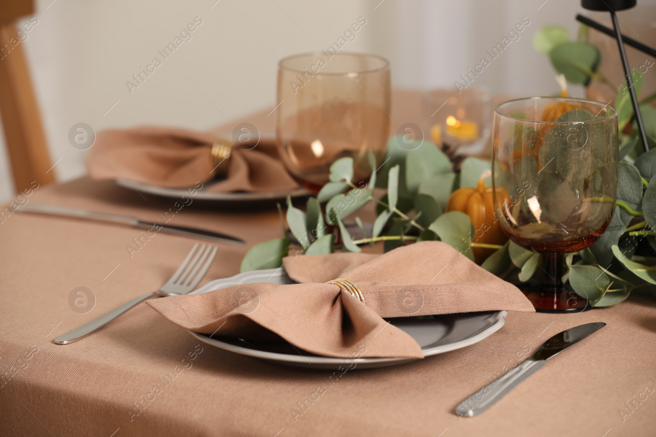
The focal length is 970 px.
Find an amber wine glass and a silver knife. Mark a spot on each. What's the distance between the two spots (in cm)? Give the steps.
Amber wine glass: pixel (555, 185), depth ≈ 62.5 cm
Silver knife: pixel (130, 223), depth ≈ 84.5 cm
Offset in the image plane ≈ 31.9 cm
Depth offset = 84.5 - 62.5 = 22.0 cm
Total distance = √(offset in the image plane² + depth offset²) = √(31.9² + 22.0²) = 38.8 cm
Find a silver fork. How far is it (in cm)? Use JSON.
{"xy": [169, 289], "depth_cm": 70.1}
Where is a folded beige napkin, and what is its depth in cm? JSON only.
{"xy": [341, 309], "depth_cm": 60.0}
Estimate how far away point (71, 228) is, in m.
0.842
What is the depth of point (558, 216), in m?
0.629
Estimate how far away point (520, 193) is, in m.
0.636
